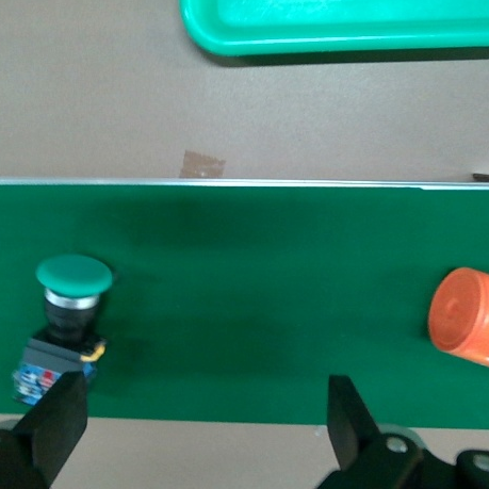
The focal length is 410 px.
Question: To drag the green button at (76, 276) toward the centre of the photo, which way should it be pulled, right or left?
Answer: right

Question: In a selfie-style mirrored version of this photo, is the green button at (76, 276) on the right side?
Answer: yes

